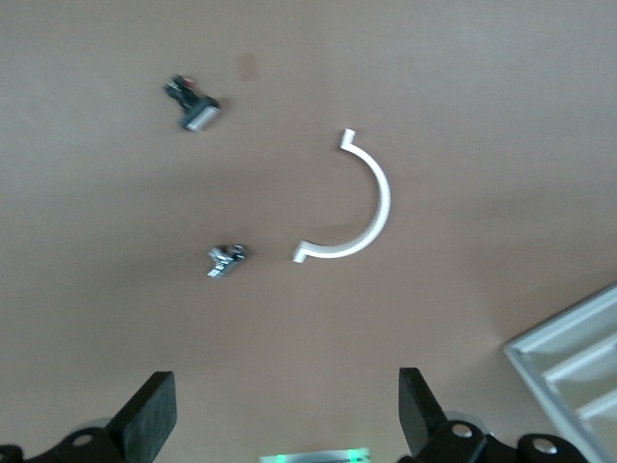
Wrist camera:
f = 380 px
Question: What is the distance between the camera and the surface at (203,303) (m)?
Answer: Looks like 0.584 m.

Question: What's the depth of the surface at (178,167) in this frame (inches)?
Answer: Looks like 20.4 in.

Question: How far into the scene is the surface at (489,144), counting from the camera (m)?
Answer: Depth: 0.504 m.

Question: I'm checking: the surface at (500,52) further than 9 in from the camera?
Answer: yes

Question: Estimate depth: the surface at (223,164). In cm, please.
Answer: About 51.7 cm from the camera.

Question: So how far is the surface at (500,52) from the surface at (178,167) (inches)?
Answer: Roughly 17.4 in in a straight line.

